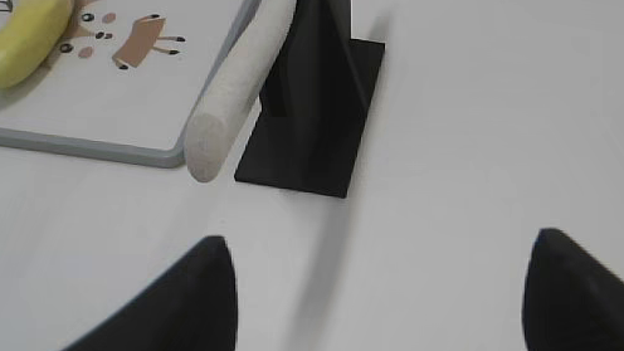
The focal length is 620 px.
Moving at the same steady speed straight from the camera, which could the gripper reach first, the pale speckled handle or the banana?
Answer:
the pale speckled handle
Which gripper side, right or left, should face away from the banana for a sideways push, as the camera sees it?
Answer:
right
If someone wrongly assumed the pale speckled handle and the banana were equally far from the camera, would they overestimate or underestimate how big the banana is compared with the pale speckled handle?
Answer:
underestimate
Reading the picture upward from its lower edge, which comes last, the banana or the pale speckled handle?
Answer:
the banana
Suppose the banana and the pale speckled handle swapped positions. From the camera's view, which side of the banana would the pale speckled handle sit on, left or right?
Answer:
left
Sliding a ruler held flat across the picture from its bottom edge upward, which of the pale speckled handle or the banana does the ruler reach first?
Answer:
the pale speckled handle
